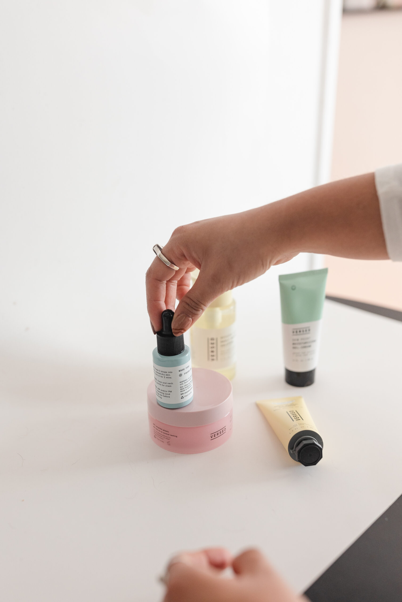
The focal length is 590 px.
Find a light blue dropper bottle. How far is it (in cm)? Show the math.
Pixel: (172, 367)
Opposite edges: (166, 309), (176, 407)
Span in the image = √((176 - 166)² + (407 - 309)²) = 99 px
True span ≈ 9.2 cm
Distance = focal length · true span / span in the image = 590 · 9.2 / 99 = 54.8 cm
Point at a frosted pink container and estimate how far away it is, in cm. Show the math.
Pixel: (194, 416)
Opposite edges: (155, 442), (232, 390)
Span in the image = √((232 - 155)² + (442 - 390)²) = 93 px
True span ≈ 9.0 cm
Distance = focal length · true span / span in the image = 590 · 9.0 / 93 = 57.1 cm
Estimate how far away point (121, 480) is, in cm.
53.9
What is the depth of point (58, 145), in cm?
68.5
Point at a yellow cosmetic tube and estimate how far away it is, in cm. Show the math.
Pixel: (294, 428)
Opposite edges: (274, 399), (317, 461)
Span in the image = √((317 - 274)² + (461 - 399)²) = 75 px
True span ≈ 7.5 cm
Distance = focal length · true span / span in the image = 590 · 7.5 / 75 = 59.0 cm
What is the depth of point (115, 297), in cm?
80.8
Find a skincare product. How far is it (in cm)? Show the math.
Pixel: (302, 323)
Opposite edges: (298, 386), (304, 271)
Span in the image = √((304 - 298)² + (386 - 271)²) = 115 px
True span ≈ 12.9 cm
Distance = focal length · true span / span in the image = 590 · 12.9 / 115 = 66.2 cm
